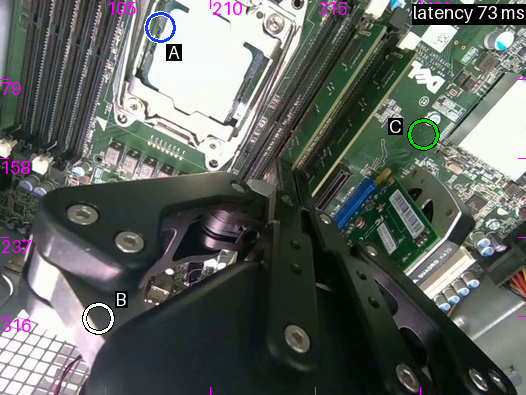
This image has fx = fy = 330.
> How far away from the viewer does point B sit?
6.3 cm
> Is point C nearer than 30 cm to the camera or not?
Yes
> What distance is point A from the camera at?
15.2 cm
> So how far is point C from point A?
14.8 cm
